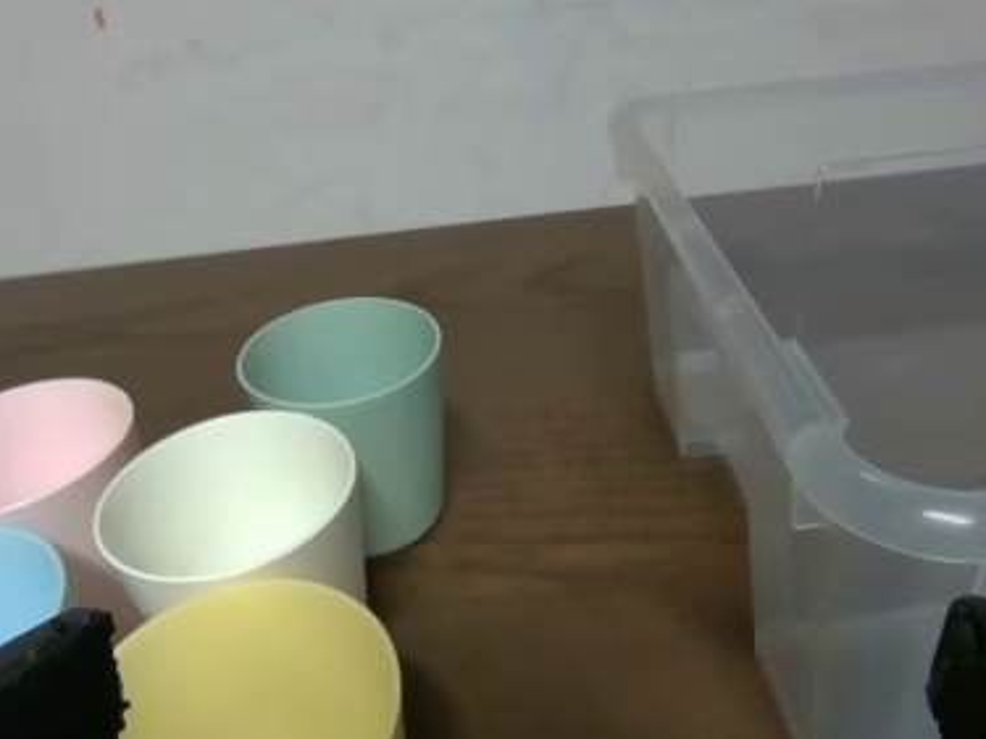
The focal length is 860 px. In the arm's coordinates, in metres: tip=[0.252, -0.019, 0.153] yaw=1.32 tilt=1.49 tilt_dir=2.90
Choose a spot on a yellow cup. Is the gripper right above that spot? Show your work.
Yellow cup: at (258, 669)
Going straight down, the gripper lands: below the image
Error right in the image ≈ -0.074 m
Error up in the image ≈ 0.085 m
Image right, in the arm's axes = (cos(yaw), sin(yaw)) = (cos(1.32), sin(1.32)) = (0.248, 0.969)
Image up, in the arm's axes = (-sin(yaw), cos(yaw)) = (-0.969, 0.248)
Move = error right × image right + error up × image up = -0.074 × (0.248, 0.969) + 0.085 × (-0.969, 0.248) = (-0.101, -0.051) m
Target = tip + move = (0.252, -0.019) + (-0.101, -0.051) = (0.151, -0.070) m
Distance to move = √((-0.101)² + (-0.051)²) = 0.113 m
Lined up (within 0.02 m)? 0.113 ≥ 0.02, so no
